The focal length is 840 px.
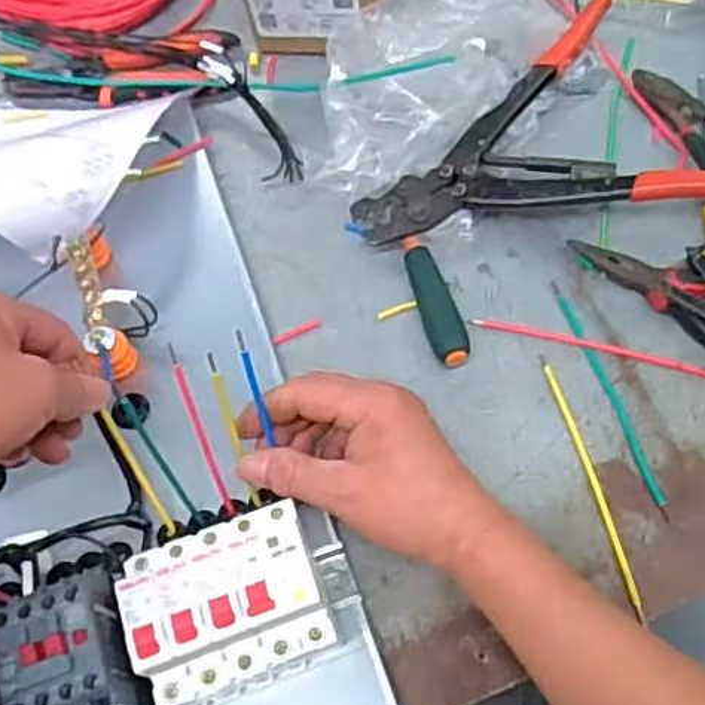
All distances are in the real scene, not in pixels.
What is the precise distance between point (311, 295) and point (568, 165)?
0.644 ft

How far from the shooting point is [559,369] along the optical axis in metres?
0.52

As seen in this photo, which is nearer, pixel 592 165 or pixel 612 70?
pixel 592 165

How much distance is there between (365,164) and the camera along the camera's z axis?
22.95 inches

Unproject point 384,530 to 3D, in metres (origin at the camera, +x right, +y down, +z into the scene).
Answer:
(0.017, 0.090, 0.420)

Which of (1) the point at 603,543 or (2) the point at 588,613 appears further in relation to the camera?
(1) the point at 603,543

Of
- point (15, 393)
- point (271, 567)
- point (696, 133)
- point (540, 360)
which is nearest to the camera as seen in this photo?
point (15, 393)

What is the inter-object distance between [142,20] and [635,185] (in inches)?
16.04

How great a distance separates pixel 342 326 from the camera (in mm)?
551

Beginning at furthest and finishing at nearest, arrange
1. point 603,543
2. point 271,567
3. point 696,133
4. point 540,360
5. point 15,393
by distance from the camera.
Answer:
1. point 696,133
2. point 540,360
3. point 603,543
4. point 271,567
5. point 15,393

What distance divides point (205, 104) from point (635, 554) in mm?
430

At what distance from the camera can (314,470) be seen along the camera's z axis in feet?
1.45

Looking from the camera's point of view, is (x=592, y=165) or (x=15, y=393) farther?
(x=592, y=165)

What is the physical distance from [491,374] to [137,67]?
1.196 ft

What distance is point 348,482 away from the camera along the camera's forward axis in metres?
0.43

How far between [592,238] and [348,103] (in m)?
0.19

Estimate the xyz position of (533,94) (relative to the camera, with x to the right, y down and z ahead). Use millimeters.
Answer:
(130, -184, 592)

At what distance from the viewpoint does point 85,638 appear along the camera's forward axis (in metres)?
0.39

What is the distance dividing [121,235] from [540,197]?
28.7 cm

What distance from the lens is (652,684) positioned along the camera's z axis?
36.8cm

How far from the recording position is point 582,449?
49.5cm

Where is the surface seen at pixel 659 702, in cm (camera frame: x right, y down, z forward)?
(14.0, 16.0, 36.4)

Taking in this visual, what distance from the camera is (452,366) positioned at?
522 millimetres
